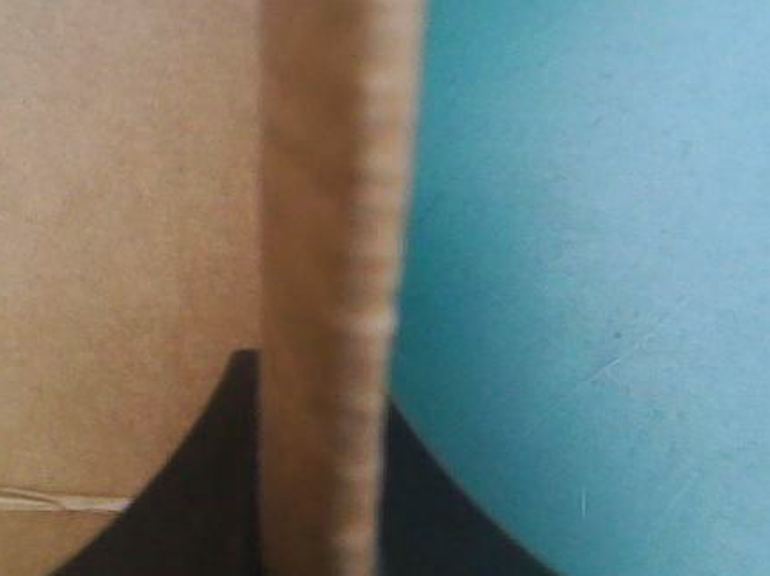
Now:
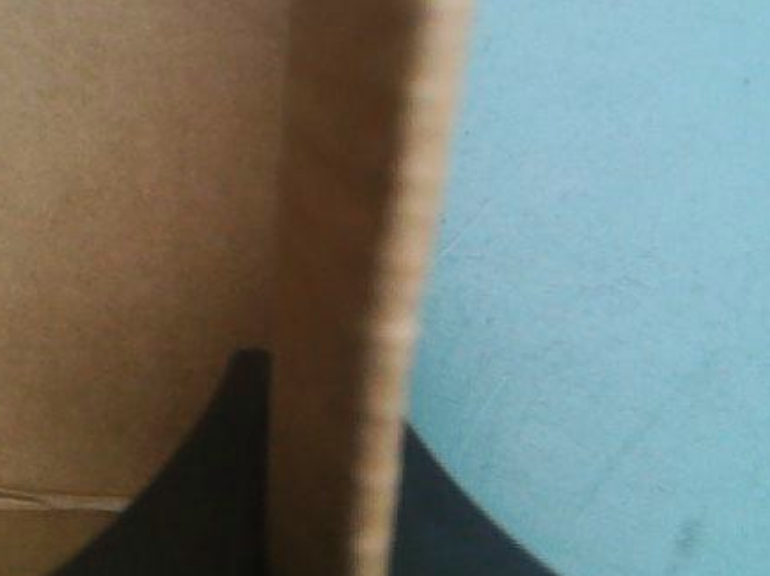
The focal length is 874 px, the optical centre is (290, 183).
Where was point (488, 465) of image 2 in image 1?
[669, 558]
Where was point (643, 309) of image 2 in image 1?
out of view
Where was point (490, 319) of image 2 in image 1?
[673, 412]
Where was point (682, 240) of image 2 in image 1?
out of view
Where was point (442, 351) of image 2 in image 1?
[622, 439]
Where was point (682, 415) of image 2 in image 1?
out of view
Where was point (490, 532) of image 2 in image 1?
on the gripper
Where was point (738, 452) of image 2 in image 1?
out of view
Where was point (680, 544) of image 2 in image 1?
out of view
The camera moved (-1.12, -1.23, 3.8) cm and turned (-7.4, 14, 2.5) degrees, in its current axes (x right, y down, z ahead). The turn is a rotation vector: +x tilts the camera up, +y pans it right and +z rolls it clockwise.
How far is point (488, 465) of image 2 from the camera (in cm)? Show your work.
Match in image 1: (669, 558)
Lens distortion: small
With the camera's turn undone = (669, 558) rotated by (7.4, -14, -2.5) degrees = (437, 399)
Parallax in y = 399 - 465 = -66 px
Pixels from centre = 399 - 183 = 216 px
Depth = (focal length * move down - pixels from centre * move ahead) / parallax = (874 * (-1.23) - 216 * 3.8) / (-66) = (-1075.02 - 820.8) / (-66) = -1895.82 / (-66) = 28.7 cm
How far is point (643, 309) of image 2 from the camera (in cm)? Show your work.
Match in image 1: out of view, so can't triangulate
Depth by eye ~ 28.4 cm
